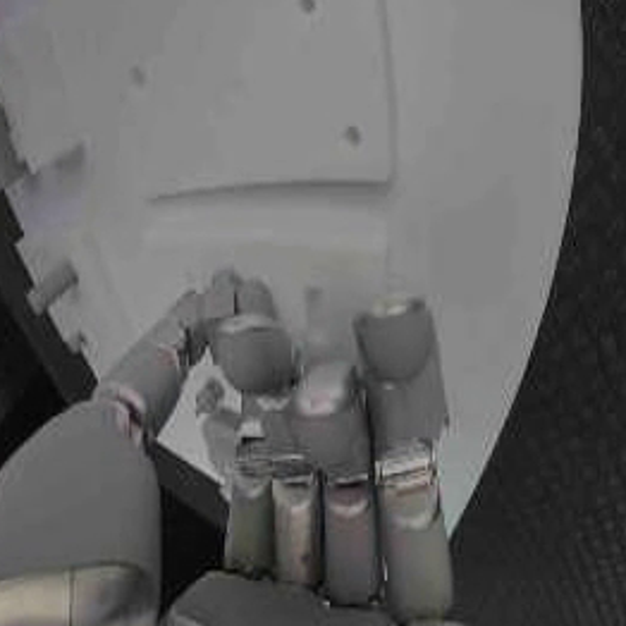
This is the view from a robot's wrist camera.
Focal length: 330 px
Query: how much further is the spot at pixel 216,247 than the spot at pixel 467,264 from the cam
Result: around 2.9 centimeters
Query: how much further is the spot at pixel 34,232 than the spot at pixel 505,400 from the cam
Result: around 10.0 centimeters
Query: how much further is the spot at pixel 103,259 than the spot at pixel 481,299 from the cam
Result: around 8.0 centimeters
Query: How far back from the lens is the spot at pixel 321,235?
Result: around 11.2 centimeters
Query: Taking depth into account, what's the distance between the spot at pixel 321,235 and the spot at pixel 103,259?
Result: around 15.2 centimeters
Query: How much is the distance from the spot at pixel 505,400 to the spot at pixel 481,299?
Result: around 3.5 centimeters
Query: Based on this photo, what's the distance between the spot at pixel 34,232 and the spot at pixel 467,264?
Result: around 30.9 centimeters
